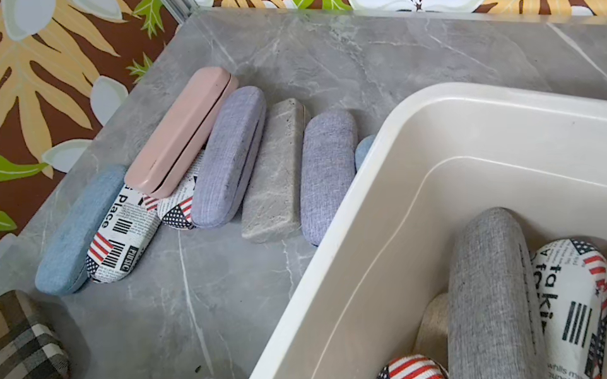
Input: How much distance separates the camera from the spot at pixel (390, 19)?
a) 952 mm
b) 581 mm
c) 1560 mm
Output: b) 581 mm
Input: Distance of the spot at pixel (41, 65) from the lens?
a) 733 mm
b) 357 mm
Output: a) 733 mm
Input: Judging by depth only, is the spot at pixel (19, 360) nearer to the viewer than the spot at pixel (356, 362)?
a) No
b) Yes
Output: a) No
Input: If you measured from the camera, would the spot at pixel (186, 27) or the spot at pixel (291, 92) be closer?
a) the spot at pixel (186, 27)
b) the spot at pixel (291, 92)
Output: b) the spot at pixel (291, 92)
Input: Depth of the spot at pixel (532, 76) from the viewer?
a) 426 mm
b) 110 mm
c) 56 mm
d) 216 mm
Output: a) 426 mm
